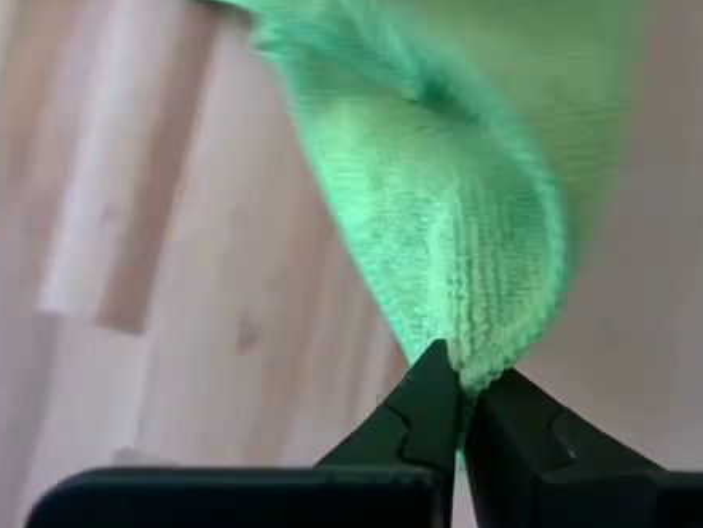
**How far is the point at (442, 26) from where the picture was taken?**
15 cm

**Which one's nearer, the point at (643, 413) or the point at (208, 338)?**
the point at (643, 413)

**Along the viewing direction, how far away is the point at (161, 311)?**
18 cm

**Which is more close to camera, the point at (51, 18) or the point at (308, 385)?**
the point at (308, 385)

**Depth estimate for the point at (21, 511), please.**
19 cm

**Using depth, how far is the point at (21, 511) from the point at (442, 26)?**
21 cm

